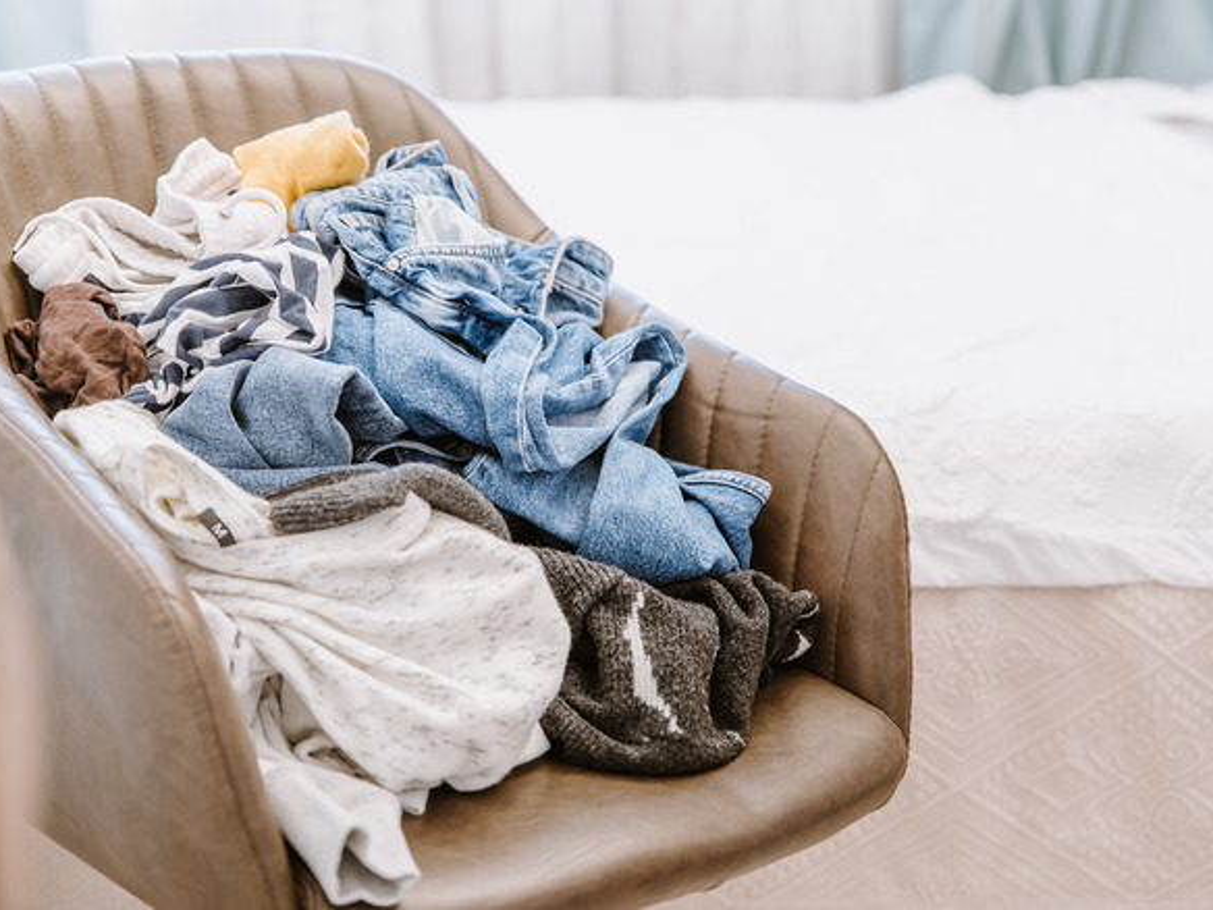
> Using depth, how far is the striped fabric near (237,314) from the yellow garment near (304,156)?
about 0.7 ft
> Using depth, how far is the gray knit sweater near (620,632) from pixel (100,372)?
about 1.3 ft
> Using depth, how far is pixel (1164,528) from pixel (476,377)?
about 1.7 ft
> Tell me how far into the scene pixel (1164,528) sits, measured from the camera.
about 5.3 ft
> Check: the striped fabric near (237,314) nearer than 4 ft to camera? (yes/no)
no
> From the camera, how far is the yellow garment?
about 5.5 ft
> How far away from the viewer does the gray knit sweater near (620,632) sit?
about 4.6 ft
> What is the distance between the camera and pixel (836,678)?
about 4.8 ft
